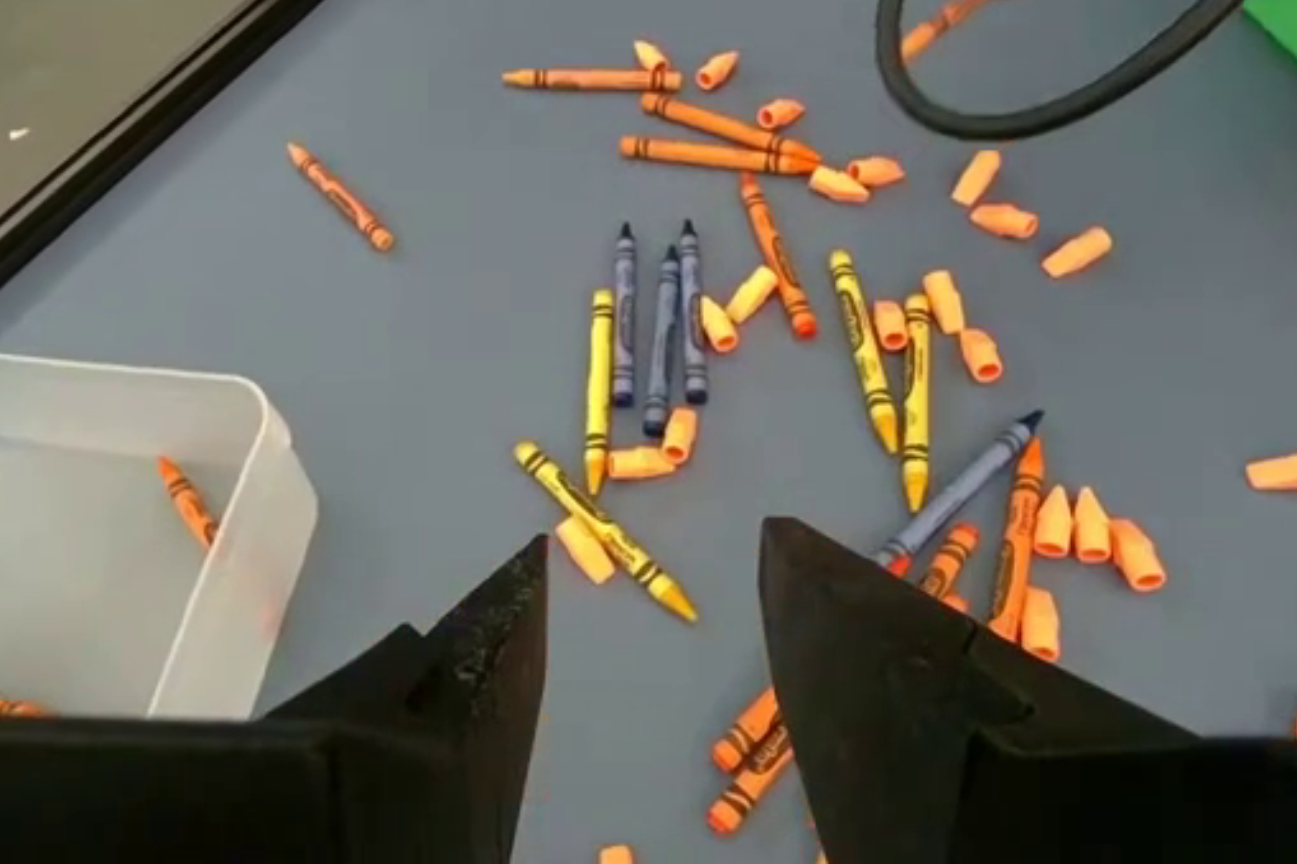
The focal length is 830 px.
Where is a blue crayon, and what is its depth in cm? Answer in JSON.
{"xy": [694, 365], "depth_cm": 32.7}
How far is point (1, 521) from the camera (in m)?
0.339
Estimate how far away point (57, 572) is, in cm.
32.5
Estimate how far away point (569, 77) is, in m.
0.421
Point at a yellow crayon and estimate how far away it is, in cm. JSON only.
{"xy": [536, 465], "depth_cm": 31.5}
